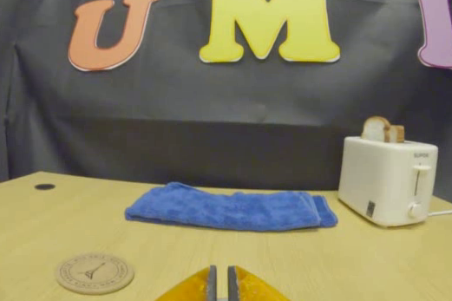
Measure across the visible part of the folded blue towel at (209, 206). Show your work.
Real size ≈ 38.2 cm
Edge pixels: (135, 201), (336, 215)
Apparent size = sqrt((336 - 135)^2 + (215 - 201)^2) = 201 px
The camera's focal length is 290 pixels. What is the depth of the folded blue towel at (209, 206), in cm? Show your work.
Distance from the camera = focal length * real size / apparent size = 290 * 38.2 / 201 = 55.1 cm
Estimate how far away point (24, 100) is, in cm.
85.4
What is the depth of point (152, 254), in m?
0.358
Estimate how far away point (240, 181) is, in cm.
78.5
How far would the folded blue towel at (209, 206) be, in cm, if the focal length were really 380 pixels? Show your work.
Distance from the camera = focal length * real size / apparent size = 380 * 38.2 / 201 = 72.2 cm
